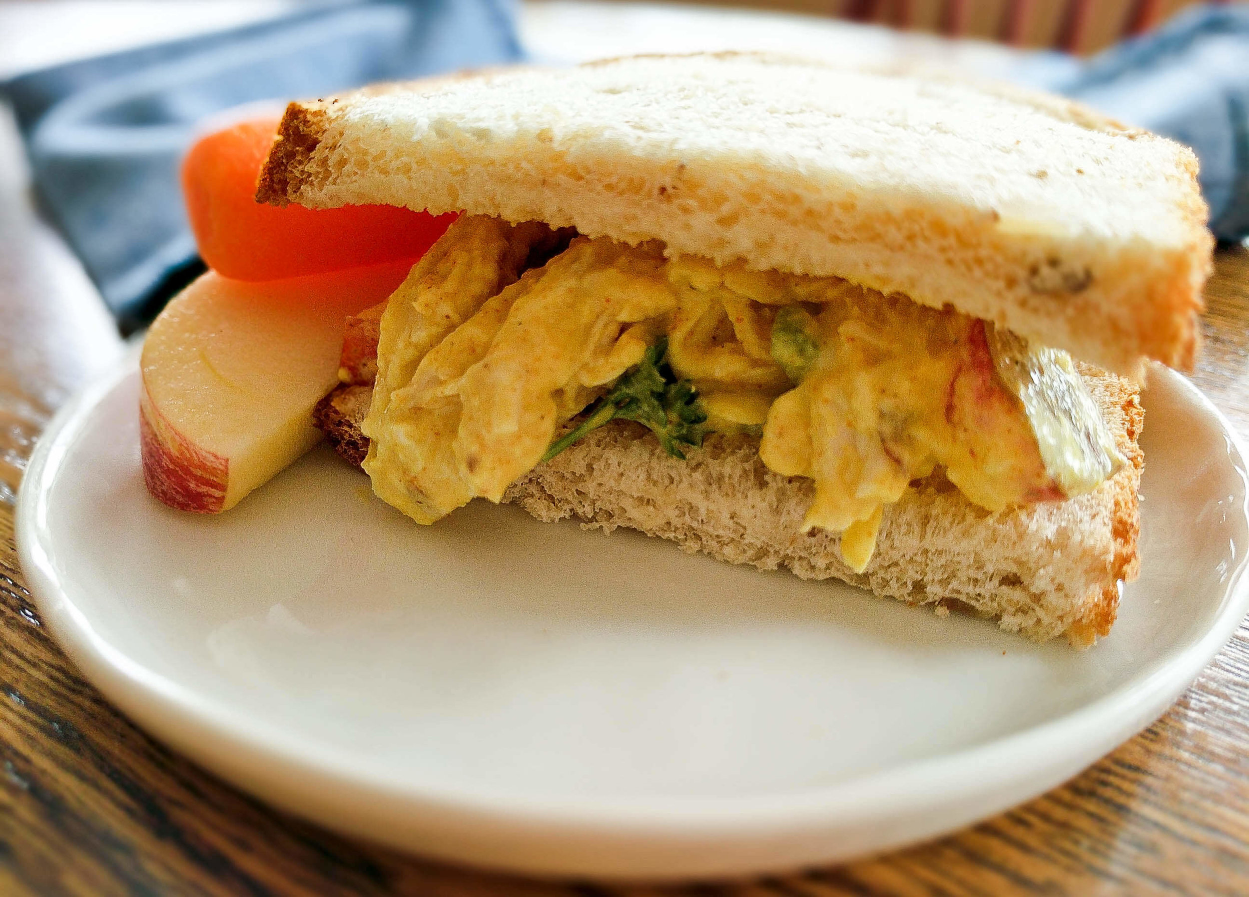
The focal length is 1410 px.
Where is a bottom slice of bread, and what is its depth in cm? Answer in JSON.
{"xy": [911, 542], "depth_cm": 17.8}
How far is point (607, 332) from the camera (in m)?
0.181
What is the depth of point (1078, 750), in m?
0.144
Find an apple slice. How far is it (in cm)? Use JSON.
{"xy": [243, 379], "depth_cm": 20.1}
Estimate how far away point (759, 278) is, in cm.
18.1
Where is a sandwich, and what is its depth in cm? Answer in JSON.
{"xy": [773, 316], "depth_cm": 18.4}
